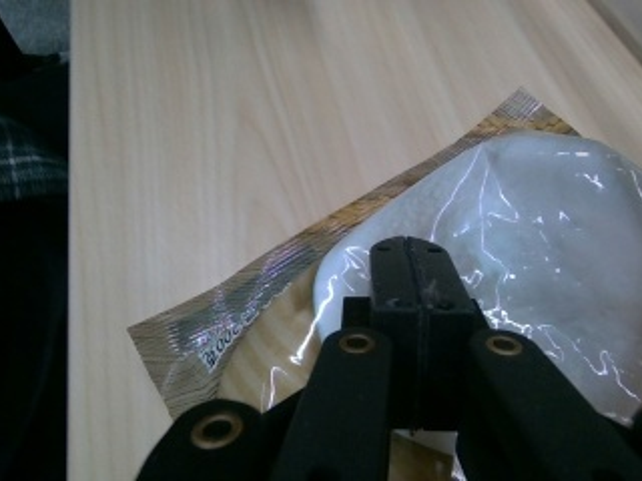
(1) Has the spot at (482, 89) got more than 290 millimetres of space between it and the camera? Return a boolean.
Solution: False
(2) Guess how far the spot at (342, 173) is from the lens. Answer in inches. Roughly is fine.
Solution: 6 inches
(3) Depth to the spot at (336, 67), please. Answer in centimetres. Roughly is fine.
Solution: 17 centimetres
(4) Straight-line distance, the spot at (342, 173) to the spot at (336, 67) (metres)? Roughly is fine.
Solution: 0.05 metres
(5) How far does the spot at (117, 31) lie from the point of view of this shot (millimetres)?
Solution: 196 millimetres
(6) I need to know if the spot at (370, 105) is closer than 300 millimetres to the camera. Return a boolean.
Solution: True
